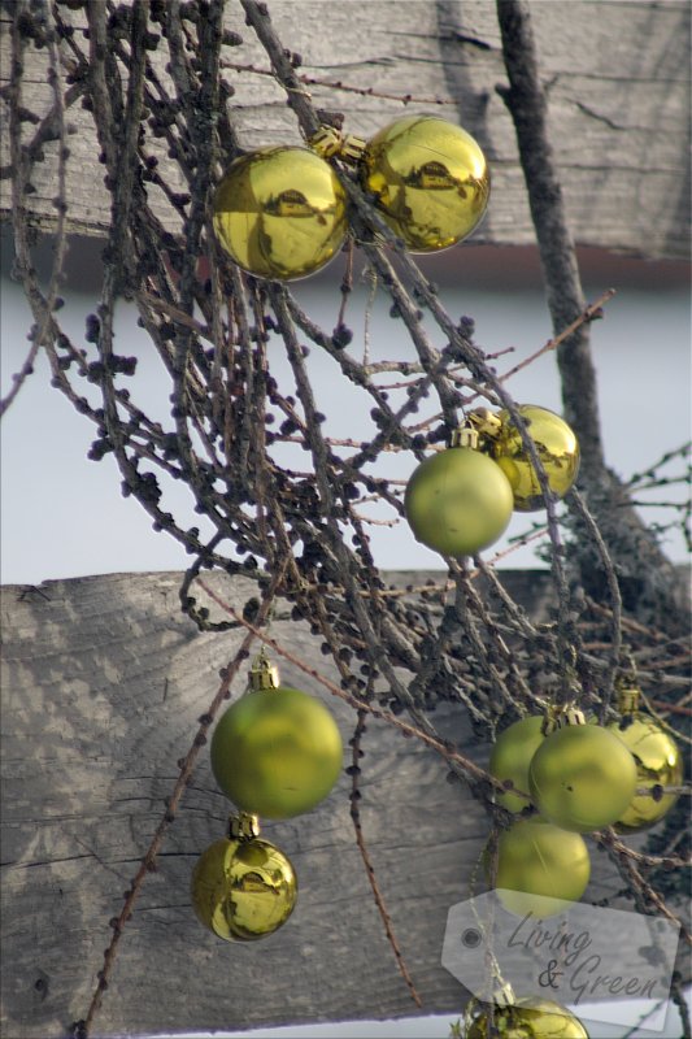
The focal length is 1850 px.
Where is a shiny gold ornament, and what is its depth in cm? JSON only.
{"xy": [275, 748], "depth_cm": 82.4}
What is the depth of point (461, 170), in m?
0.799
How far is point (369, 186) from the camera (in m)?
0.805
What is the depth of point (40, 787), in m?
0.955
